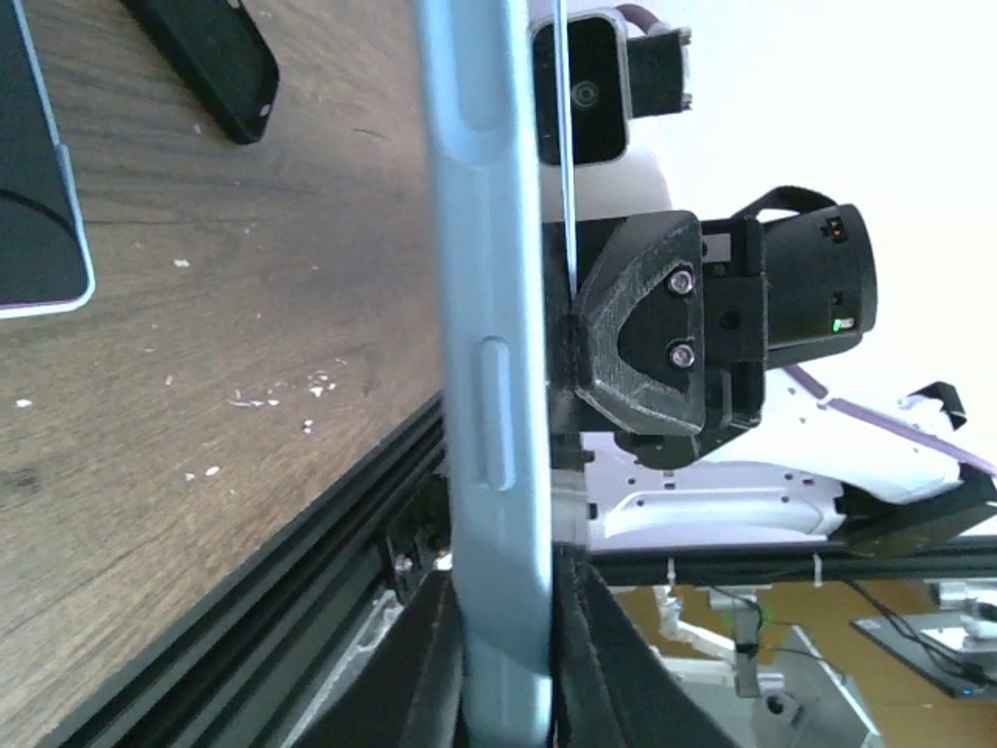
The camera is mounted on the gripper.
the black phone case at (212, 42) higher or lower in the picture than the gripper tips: higher
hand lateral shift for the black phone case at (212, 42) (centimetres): left: 16
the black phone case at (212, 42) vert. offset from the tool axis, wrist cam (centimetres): up: 10
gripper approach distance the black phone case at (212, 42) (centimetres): 31
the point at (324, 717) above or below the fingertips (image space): below
